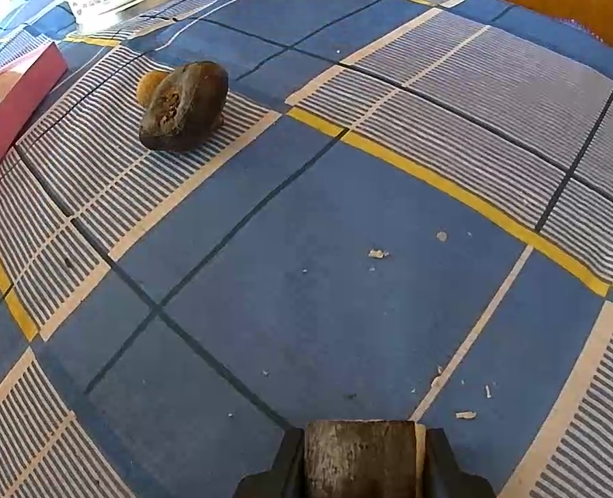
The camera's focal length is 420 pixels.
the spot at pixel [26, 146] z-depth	9.1 inches.
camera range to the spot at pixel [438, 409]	4.5 inches.
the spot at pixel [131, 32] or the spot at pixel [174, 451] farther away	The spot at pixel [131, 32].
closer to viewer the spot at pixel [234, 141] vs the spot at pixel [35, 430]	The spot at pixel [35, 430].
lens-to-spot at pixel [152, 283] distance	6.1 inches.
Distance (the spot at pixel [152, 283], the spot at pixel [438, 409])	4.4 inches.
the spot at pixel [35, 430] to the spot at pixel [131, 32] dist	11.7 inches.
